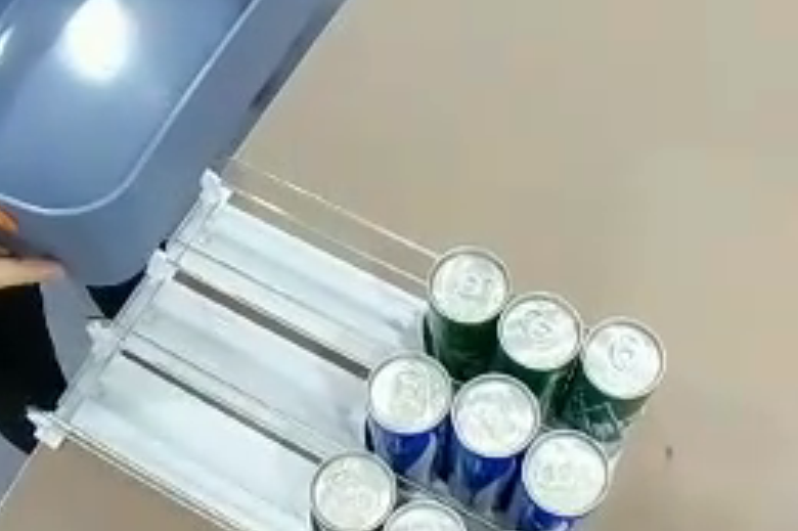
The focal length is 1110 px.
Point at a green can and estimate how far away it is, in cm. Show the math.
Pixel: (618, 369)
Edge pixels: (578, 363), (647, 395)
Size in pixels = √((647 − 578)² + (395 − 363)²) = 76 px
Actual size ≈ 4.6 cm
Distance = focal length × actual size ÷ size in pixels = 1110 × 4.6 ÷ 76 = 67.2 cm
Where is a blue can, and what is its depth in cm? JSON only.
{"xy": [495, 409], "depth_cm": 64.1}
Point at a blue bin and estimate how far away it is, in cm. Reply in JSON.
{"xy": [87, 38], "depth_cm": 67.9}
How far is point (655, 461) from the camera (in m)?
0.776
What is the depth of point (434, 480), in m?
0.743
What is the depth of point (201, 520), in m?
0.756
